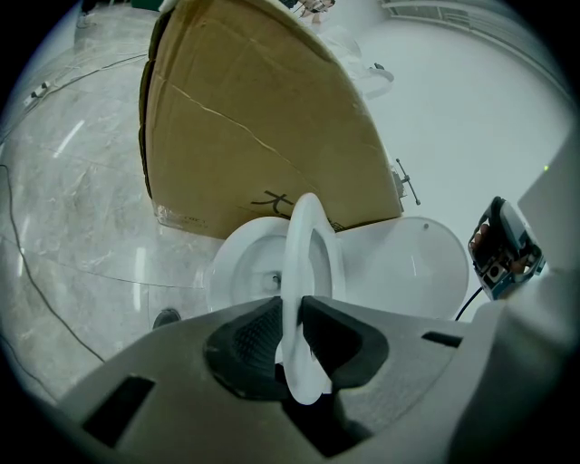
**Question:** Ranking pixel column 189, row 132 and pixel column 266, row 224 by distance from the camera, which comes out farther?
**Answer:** Pixel column 266, row 224.

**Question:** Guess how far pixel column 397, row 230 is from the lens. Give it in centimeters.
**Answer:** 36.2 centimeters.

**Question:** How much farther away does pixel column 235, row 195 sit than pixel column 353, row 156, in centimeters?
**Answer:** 10.0 centimeters.

